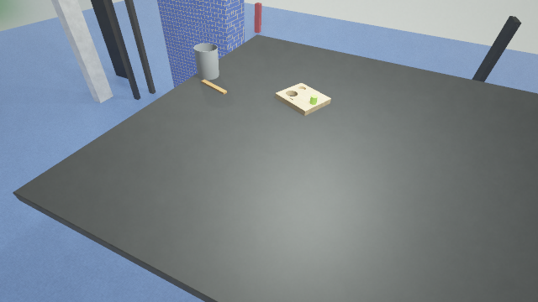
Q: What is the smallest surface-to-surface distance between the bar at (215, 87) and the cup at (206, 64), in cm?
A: 1.0
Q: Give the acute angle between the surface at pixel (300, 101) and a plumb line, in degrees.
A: 89
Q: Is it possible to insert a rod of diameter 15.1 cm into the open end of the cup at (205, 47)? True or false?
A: false
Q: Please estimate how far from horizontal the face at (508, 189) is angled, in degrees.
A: 0
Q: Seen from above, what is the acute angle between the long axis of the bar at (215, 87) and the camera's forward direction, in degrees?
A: 52
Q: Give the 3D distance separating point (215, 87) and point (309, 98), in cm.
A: 32.5
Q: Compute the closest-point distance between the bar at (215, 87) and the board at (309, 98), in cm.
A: 16.6
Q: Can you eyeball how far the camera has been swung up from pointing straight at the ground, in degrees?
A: 49
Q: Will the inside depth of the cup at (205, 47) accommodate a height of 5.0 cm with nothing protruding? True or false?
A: true
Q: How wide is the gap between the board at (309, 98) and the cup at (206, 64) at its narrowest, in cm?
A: 24.7
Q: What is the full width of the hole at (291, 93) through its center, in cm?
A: 4.1
